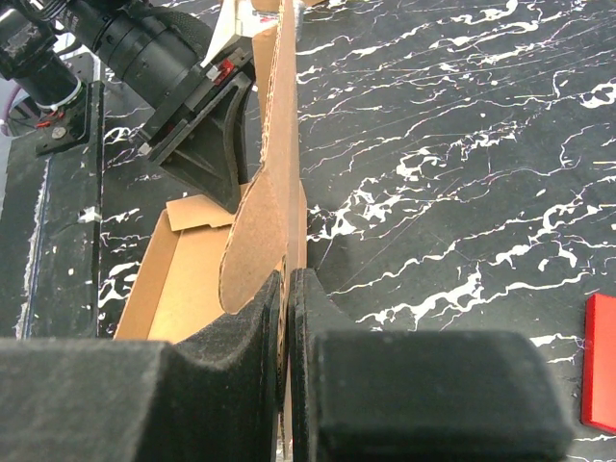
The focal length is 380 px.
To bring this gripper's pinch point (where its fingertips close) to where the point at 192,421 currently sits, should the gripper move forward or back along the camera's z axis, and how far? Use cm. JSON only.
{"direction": "back", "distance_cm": 10.4}

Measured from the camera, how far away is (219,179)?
1.052 feet

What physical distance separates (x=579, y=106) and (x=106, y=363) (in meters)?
0.451

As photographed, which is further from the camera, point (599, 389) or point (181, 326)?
point (181, 326)

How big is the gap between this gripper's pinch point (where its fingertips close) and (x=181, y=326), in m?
0.185

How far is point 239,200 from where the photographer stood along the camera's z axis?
0.337 m

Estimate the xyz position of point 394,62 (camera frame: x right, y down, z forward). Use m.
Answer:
(0.100, -0.201, 0.440)

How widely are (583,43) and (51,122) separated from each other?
2.128 ft

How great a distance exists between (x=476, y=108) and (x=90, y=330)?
430 millimetres

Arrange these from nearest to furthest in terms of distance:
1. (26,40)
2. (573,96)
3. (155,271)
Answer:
(155,271) → (573,96) → (26,40)

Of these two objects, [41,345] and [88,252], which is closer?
[41,345]

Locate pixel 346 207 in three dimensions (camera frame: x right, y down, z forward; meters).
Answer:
(0.035, -0.025, 0.354)

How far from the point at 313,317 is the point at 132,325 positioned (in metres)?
0.240

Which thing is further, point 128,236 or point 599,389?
point 128,236

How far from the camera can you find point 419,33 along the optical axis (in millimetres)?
457

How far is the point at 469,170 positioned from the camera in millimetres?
348

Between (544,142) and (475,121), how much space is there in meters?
0.065

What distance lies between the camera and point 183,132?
283 millimetres

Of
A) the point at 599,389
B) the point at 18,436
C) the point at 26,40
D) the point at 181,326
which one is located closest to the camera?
the point at 18,436

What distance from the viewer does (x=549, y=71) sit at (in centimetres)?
38.9

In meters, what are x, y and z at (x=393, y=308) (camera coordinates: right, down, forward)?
(0.067, 0.058, 0.299)

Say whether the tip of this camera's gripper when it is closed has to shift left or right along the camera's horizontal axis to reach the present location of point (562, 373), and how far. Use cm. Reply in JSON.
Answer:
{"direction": "right", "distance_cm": 3.0}

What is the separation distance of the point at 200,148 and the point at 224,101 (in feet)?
0.157

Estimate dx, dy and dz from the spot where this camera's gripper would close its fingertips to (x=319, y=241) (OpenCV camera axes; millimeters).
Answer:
(17, -11, 192)

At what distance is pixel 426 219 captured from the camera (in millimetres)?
331

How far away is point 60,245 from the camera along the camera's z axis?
15.76 inches

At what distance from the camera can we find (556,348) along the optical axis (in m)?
0.262
